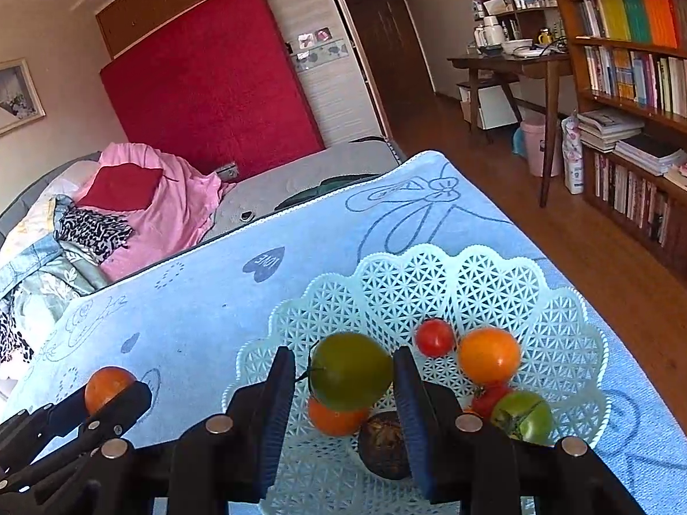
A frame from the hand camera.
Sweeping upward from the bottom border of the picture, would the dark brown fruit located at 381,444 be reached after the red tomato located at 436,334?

no

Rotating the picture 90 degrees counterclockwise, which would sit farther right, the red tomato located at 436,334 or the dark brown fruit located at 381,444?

the dark brown fruit

